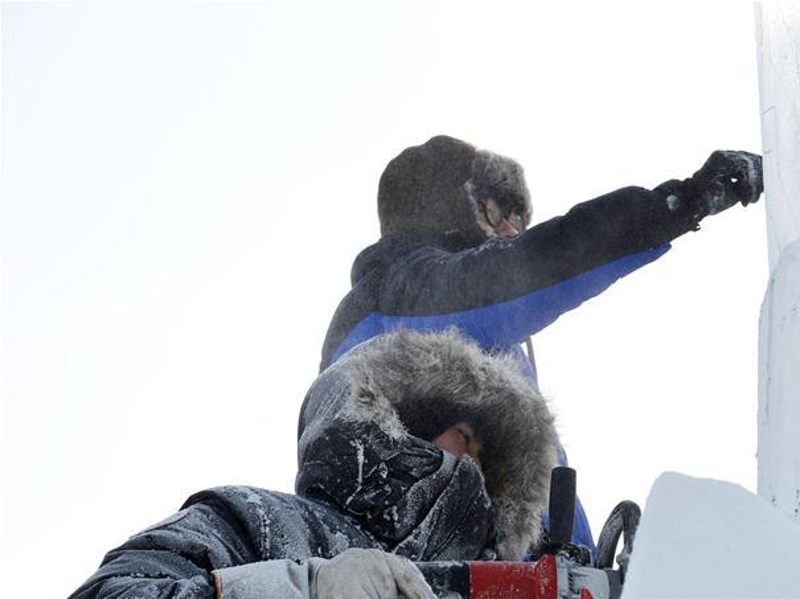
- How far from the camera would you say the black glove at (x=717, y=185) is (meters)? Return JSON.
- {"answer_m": 3.59}
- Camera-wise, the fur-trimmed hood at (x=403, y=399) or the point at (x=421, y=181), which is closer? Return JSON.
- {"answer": "fur-trimmed hood at (x=403, y=399)"}
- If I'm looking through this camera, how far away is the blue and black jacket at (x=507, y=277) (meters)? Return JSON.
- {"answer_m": 3.76}
